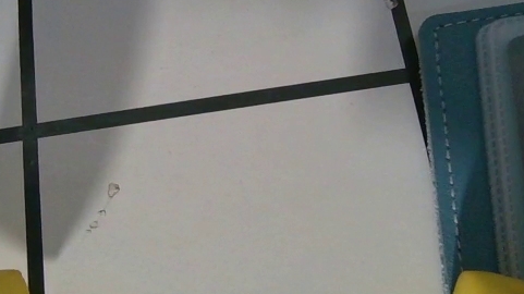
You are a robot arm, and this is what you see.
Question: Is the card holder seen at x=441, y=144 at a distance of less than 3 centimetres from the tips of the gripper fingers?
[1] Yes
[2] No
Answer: 2

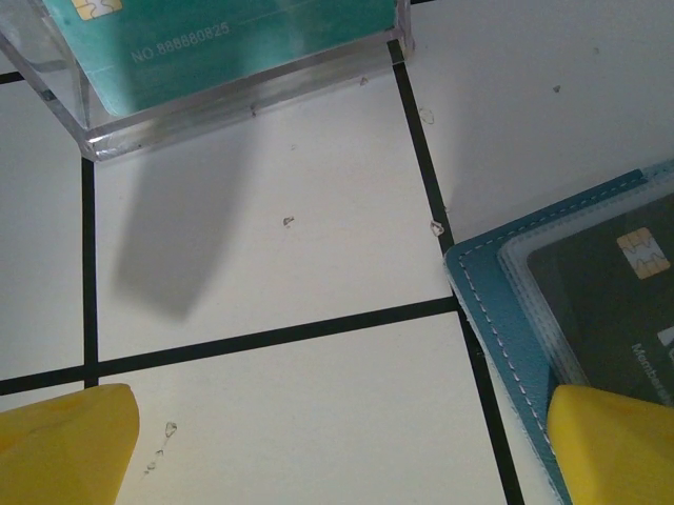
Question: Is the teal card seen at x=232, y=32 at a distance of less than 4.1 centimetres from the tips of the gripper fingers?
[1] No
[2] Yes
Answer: 1

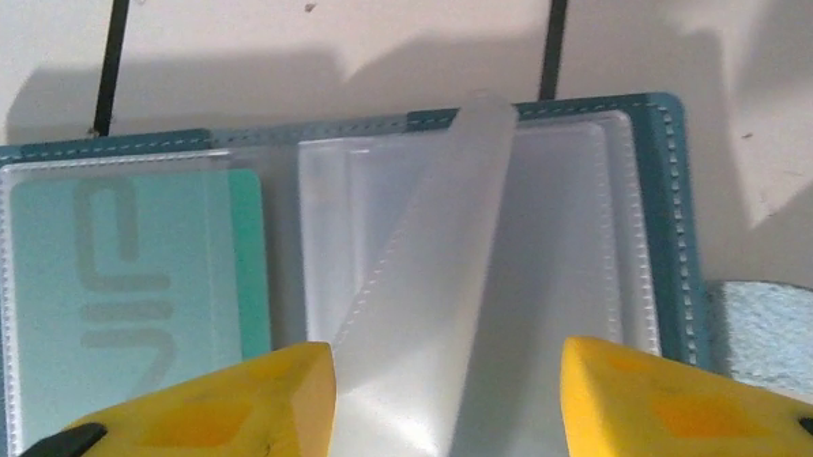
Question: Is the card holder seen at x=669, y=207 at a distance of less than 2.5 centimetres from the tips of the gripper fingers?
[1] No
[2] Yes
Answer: 1

